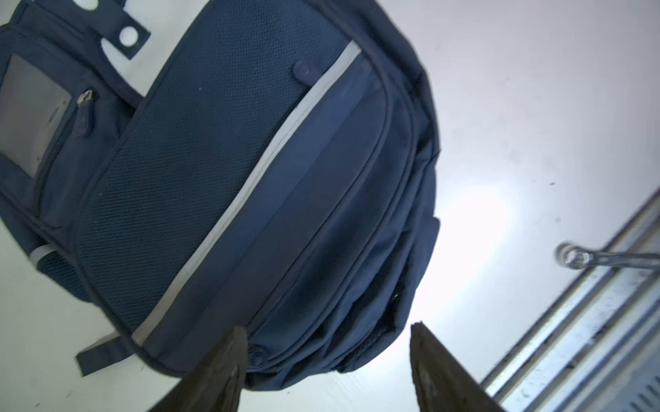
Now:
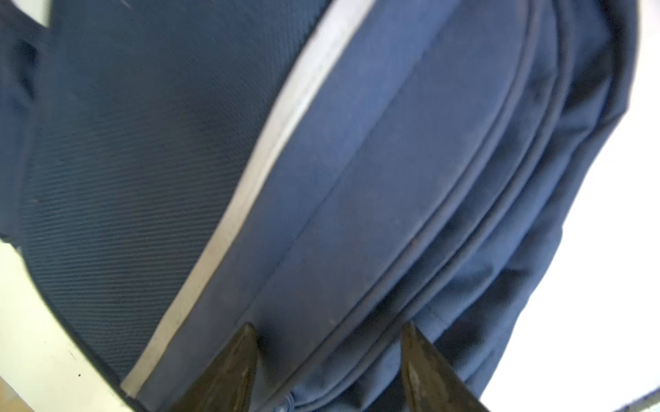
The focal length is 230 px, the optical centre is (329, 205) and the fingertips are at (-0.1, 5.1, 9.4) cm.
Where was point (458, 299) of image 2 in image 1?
[381, 253]
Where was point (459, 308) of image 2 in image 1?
[382, 258]
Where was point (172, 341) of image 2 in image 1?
[180, 293]
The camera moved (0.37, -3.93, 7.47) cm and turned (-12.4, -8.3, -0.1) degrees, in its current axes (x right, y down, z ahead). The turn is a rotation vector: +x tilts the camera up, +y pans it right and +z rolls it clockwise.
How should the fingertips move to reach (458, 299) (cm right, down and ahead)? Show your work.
Same point in image 1: (381, 253)
Lens distortion: small
Corrected for the turn = (381, 253) rotated by (12.4, 8.3, 0.1) degrees = (416, 204)
Shift in y = 204 - 299 = -95 px
Pixels from centre = 204 - 205 = -1 px
Depth = (focal length * move down - pixels from centre * move ahead) / shift = (230 * (-3.93) - (-1) * 7.47) / (-95) = (-903.9 - (-7.47)) / (-95) = -896.43 / (-95) = 9.4 cm
Right of the camera ~ 5.3 cm
Down from the camera ~ 3.6 cm
From the fingertips = (right, down, depth) - fingertips = (5.3, 3.6, 9.4) - (-0.1, 5.1, 9.4) = (5.4, -1.5, 0.0) cm
Would closing now pinch that exact spot? no
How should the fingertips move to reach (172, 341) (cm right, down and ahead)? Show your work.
Same point in image 1: (180, 293)
Lens distortion: small
Corrected for the turn = (180, 293) rotated by (12.4, 8.3, 0.1) degrees = (230, 235)
Shift in y = 235 - 341 = -106 px
Pixels from centre = 235 - 205 = 30 px
Depth = (focal length * move down - pixels from centre * move ahead) / shift = (230 * (-3.93) - 30 * 7.47) / (-106) = (-903.9 - 224.1) / (-106) = -1128 / (-106) = 10.6 cm
Right of the camera ~ -7.2 cm
Down from the camera ~ 5.8 cm
From the fingertips = (right, down, depth) - fingertips = (-7.2, 5.8, 10.6) - (-0.1, 5.1, 9.4) = (-7.1, 0.7, 1.2) cm
Would closing now pinch that exact spot? no
